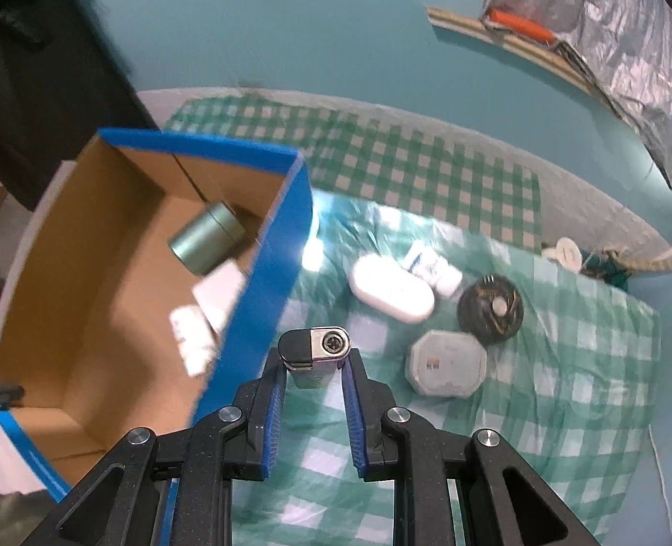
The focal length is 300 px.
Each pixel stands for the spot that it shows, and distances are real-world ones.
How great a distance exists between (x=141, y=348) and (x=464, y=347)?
11.61 inches

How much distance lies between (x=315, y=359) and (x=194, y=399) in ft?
0.625

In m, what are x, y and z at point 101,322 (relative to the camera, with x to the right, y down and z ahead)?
(-0.254, 0.053, 0.250)

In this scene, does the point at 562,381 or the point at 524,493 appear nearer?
the point at 524,493

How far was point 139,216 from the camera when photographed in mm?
292

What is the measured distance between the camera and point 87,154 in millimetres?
198

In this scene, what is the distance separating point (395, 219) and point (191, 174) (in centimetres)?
19.6

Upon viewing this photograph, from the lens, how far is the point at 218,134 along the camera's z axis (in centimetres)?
78.1

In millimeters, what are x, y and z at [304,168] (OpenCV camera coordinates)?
(-19, -67, 183)

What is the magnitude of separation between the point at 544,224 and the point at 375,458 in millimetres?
1102

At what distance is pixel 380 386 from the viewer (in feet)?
0.306

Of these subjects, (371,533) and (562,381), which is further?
(562,381)

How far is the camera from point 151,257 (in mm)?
274

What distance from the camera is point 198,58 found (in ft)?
2.164

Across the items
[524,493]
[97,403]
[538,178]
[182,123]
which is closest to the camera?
[524,493]

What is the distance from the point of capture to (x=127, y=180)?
0.264 meters

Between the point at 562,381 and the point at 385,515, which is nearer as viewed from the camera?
the point at 385,515

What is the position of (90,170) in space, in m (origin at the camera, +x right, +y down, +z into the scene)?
(-0.238, -0.105, 0.209)

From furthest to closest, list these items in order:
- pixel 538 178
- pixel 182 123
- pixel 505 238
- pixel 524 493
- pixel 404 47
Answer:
pixel 182 123
pixel 538 178
pixel 505 238
pixel 404 47
pixel 524 493

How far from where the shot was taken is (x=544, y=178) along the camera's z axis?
0.698 metres

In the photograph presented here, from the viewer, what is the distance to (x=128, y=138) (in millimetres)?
201

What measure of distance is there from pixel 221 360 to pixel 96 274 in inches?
9.56

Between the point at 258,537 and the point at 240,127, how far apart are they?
36.21 inches
